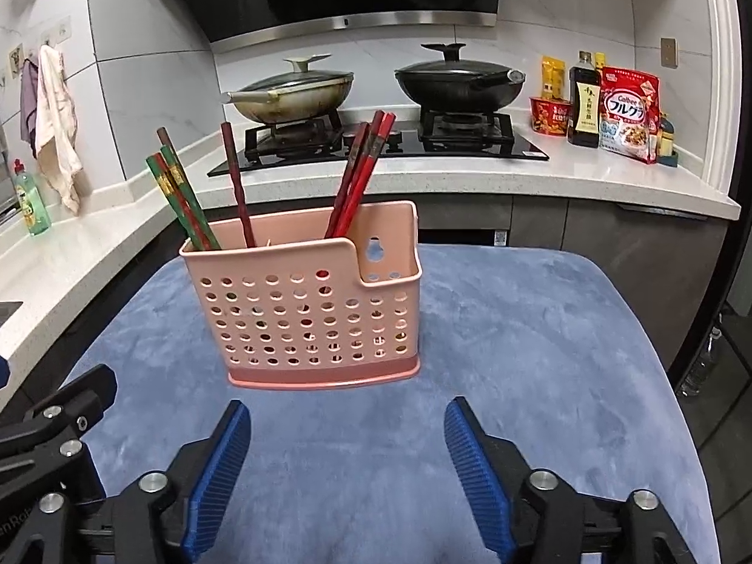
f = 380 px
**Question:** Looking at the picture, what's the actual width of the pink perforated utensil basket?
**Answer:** 17.6 cm

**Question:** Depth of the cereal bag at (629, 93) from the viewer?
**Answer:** 63.7 cm

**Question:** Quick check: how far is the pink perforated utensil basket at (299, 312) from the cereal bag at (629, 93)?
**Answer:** 101.5 cm

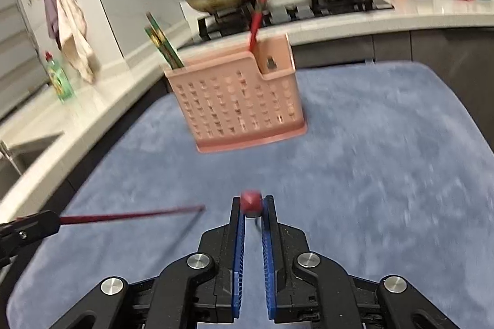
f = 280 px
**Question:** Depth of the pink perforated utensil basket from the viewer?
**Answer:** 40.5 cm

